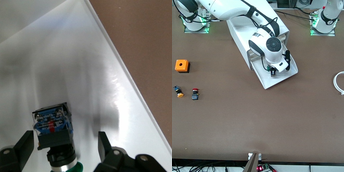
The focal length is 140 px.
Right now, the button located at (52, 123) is 33 millimetres from the gripper tips.
